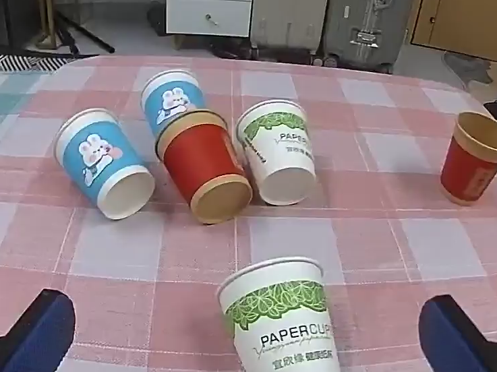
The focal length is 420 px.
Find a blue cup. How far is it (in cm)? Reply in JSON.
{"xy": [94, 149], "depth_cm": 34.2}
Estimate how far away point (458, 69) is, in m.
2.029
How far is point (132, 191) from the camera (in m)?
0.350
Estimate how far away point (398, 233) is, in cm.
38.0
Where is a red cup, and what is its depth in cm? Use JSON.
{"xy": [479, 149], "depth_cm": 36.9}
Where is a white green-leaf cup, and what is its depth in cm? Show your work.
Pixel: (274, 304)
Endpoints: (234, 345), (330, 322)
Apparent span = sqrt((330 - 234)^2 + (345 - 322)^2) = 99 px
Physical span ≈ 6.0 cm
Distance = focal length * physical span / apparent span = 420 * 6.0 / 99 = 25.5 cm
